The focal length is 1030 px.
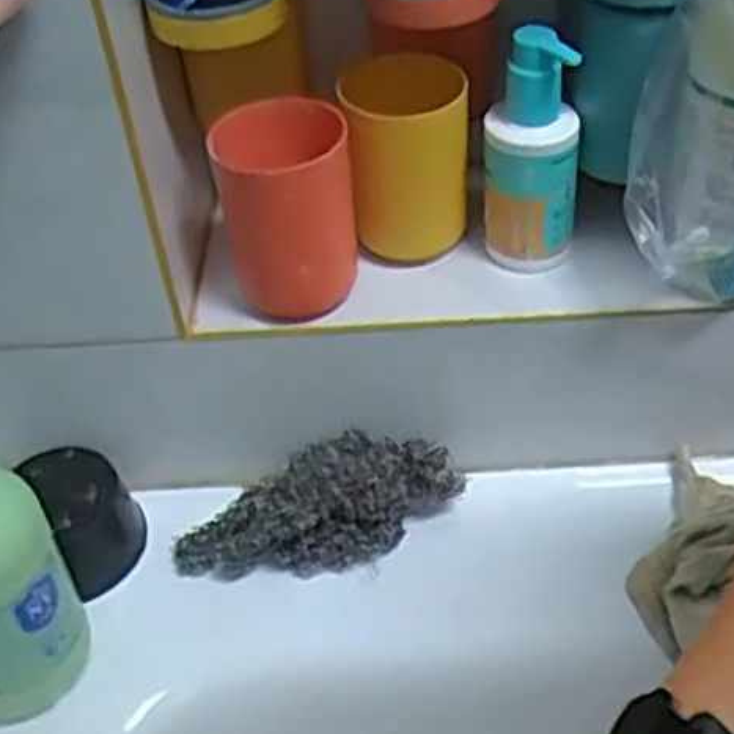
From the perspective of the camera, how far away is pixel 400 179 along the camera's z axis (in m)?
0.54

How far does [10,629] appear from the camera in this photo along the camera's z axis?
1.566 ft

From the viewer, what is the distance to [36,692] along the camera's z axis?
0.52m

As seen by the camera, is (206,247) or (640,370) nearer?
(640,370)

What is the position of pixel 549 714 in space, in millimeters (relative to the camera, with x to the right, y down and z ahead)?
(98, 186, 562)

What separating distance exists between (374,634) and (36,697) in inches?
6.67

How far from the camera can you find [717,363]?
0.57 m

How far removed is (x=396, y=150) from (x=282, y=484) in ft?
0.62

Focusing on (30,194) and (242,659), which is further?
(242,659)

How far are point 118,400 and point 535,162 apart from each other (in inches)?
10.44

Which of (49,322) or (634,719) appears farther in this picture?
(49,322)

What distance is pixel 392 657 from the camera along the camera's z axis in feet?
1.85

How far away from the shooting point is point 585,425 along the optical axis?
588mm

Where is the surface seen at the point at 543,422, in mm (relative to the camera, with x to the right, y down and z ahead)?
(102, 32, 591)

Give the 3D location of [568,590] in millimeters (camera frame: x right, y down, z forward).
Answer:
(111, 123, 573)

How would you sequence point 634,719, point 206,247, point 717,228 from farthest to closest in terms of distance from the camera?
point 206,247, point 717,228, point 634,719

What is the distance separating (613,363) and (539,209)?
95 millimetres

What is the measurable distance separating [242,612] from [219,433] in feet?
0.34

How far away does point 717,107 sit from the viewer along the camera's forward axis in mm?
458

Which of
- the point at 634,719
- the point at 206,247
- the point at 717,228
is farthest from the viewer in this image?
the point at 206,247

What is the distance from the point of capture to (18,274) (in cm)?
52.8

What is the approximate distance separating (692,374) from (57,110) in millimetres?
360

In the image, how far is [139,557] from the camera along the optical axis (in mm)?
592
